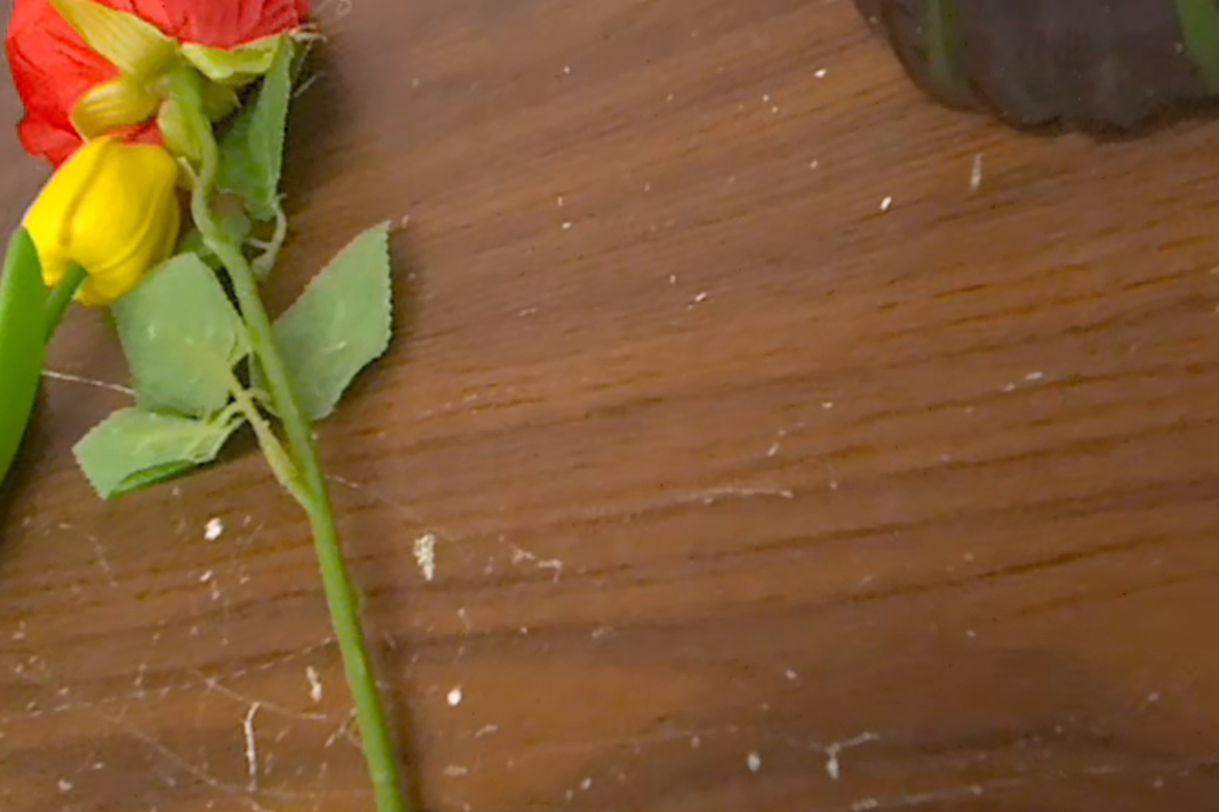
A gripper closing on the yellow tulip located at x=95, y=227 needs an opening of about 45 mm.
